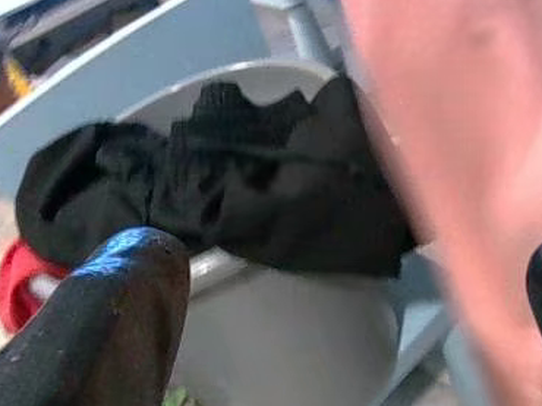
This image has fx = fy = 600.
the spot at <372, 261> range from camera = 431 mm
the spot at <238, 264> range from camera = 397 mm
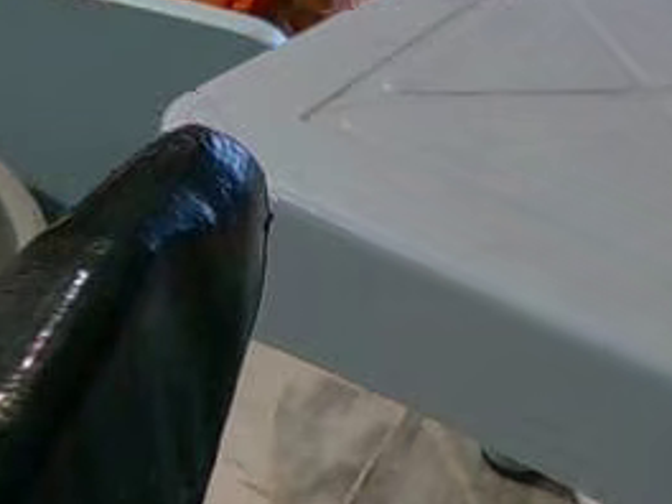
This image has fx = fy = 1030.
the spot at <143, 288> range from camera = 77 mm
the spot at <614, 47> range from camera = 324 mm
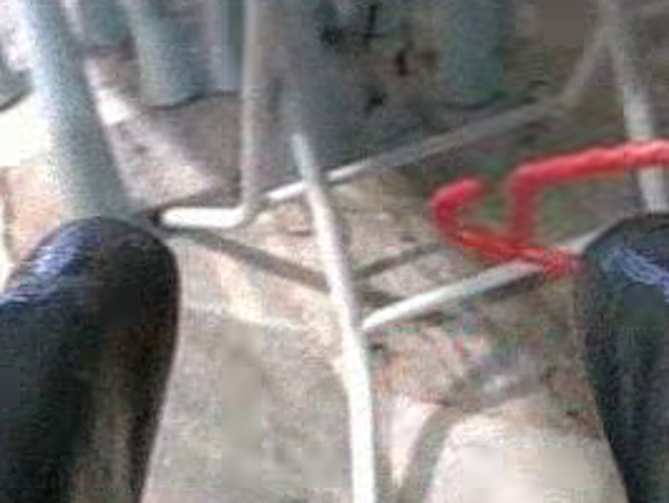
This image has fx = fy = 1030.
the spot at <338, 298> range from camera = 951 mm
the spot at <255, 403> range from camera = 1091 mm
